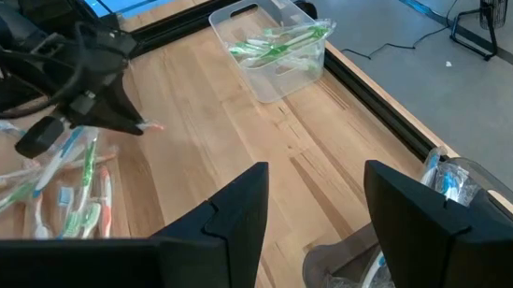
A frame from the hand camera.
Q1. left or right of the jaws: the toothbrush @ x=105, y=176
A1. left

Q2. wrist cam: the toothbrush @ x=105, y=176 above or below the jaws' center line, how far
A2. down 17 cm

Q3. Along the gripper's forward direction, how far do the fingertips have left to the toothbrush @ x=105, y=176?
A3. 28 cm

